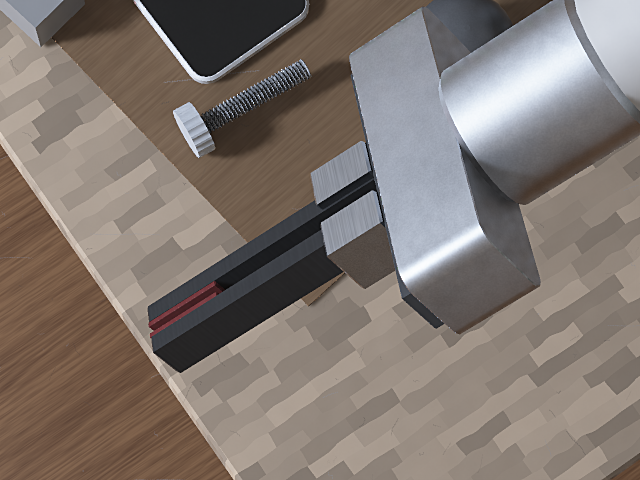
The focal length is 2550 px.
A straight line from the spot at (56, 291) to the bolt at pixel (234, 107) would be 2.8 feet long.
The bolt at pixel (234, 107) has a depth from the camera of 4.4 feet.
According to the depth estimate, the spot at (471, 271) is 3.1 feet from the camera.
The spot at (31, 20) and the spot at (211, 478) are 2.9 feet apart.
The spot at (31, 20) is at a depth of 4.4 feet.
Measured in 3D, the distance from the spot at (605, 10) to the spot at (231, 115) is 1.4 feet.
